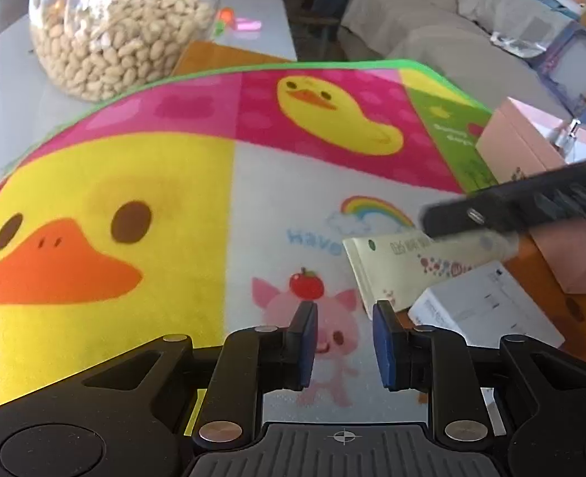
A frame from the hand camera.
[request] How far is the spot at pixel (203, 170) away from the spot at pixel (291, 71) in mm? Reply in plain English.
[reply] Best guess: 201 mm.
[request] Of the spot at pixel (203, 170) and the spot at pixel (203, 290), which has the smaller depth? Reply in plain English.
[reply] I'd say the spot at pixel (203, 290).
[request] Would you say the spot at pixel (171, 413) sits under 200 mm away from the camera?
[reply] yes
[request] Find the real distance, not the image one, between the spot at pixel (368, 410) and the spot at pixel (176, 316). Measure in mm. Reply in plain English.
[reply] Best guess: 95 mm.
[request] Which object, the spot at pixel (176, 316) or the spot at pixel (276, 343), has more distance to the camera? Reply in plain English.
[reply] The spot at pixel (176, 316) is more distant.
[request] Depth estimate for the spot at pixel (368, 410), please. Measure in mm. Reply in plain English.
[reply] Approximately 174 mm.
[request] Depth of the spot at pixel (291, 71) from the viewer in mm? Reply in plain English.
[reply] Approximately 400 mm.
